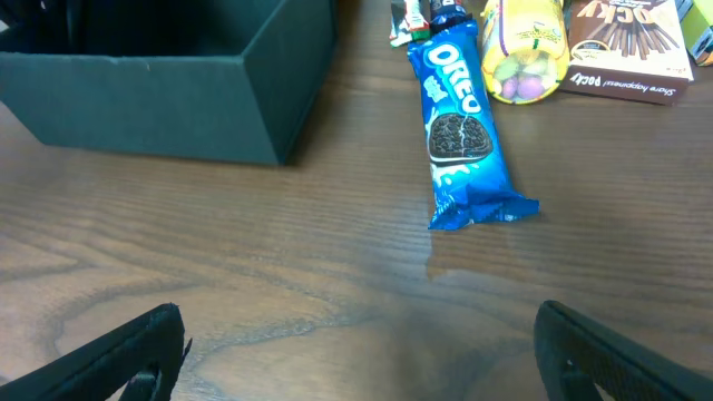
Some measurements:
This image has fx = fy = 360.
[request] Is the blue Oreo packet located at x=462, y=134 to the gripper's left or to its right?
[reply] right
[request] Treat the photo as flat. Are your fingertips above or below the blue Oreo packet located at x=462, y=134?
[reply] below
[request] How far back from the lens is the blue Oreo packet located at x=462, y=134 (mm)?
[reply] 210 millimetres
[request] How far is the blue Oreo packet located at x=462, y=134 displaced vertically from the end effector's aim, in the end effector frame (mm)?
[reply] 18 millimetres up
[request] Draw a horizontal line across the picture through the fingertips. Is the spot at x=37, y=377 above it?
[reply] no
